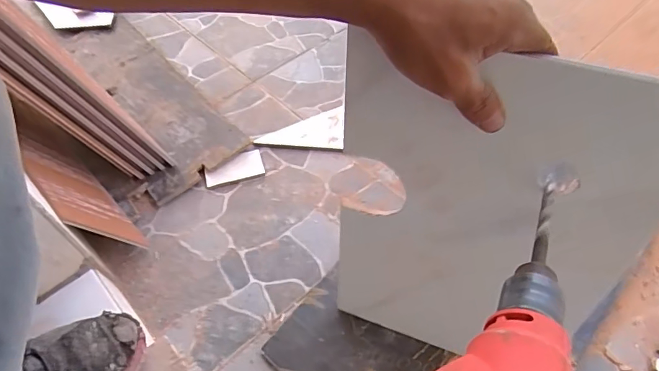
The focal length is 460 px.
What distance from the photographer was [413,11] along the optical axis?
0.254 metres

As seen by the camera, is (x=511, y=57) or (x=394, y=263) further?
(x=394, y=263)

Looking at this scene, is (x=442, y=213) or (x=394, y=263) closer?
(x=442, y=213)

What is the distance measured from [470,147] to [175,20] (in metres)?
0.864

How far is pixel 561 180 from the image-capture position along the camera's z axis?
33.5cm

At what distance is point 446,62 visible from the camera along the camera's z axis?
26.4cm

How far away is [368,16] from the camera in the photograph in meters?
0.270

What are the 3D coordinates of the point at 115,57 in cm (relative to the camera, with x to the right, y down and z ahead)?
(-42.9, -25.7, 92.8)

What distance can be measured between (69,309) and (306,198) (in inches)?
13.76

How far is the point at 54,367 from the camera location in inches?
17.77

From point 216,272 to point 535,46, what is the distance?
511 millimetres

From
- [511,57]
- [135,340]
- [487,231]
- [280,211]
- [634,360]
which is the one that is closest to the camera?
[511,57]

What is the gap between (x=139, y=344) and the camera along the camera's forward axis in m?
0.483

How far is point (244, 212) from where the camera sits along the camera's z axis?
0.710 m

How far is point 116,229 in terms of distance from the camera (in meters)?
0.625

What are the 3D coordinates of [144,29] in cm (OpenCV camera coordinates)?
(-42.0, -35.4, 104.9)

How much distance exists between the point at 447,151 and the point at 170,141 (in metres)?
0.573

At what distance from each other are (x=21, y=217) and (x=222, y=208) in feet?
1.353

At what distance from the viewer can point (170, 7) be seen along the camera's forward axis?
29.0 cm

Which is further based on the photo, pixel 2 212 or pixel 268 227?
pixel 268 227

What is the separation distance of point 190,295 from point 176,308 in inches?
0.96

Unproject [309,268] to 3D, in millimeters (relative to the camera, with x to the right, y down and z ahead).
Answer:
(-27, 117, 647)

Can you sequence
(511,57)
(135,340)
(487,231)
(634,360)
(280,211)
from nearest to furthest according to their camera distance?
(511,57) → (487,231) → (135,340) → (634,360) → (280,211)
